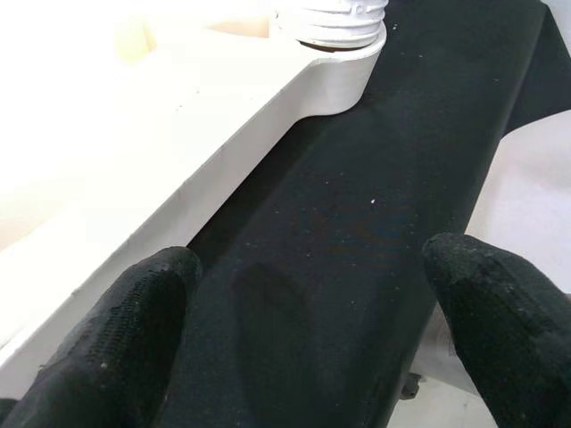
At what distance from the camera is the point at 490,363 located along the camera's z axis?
0.074m

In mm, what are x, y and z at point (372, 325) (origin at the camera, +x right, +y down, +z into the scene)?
(31, 42, 138)

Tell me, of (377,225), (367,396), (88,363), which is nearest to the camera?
(88,363)

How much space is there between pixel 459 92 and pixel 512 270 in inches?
7.64

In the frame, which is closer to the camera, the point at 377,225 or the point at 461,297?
the point at 461,297

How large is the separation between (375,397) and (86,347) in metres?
0.098

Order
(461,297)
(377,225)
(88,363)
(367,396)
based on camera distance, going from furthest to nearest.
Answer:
(377,225) → (367,396) → (461,297) → (88,363)

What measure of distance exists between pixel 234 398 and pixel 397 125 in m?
0.163

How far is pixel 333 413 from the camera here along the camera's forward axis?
0.119m

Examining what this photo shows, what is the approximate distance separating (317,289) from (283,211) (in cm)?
3.9

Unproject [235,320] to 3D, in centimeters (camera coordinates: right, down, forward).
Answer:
(-2.0, 3.9, 13.4)

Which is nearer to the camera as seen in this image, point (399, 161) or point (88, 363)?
point (88, 363)

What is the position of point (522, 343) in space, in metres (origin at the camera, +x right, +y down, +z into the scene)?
(0.041, 0.023, 0.064)

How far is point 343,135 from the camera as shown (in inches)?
7.78

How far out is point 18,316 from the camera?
8.1 centimetres

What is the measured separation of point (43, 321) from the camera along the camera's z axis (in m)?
0.081

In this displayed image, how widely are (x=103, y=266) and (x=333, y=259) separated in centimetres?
9.0

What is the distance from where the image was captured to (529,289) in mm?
68

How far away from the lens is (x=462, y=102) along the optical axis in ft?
0.743

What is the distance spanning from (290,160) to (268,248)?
0.053 m

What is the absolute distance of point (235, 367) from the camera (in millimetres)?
125

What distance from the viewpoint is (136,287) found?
0.075 m

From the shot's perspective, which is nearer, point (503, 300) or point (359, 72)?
point (503, 300)
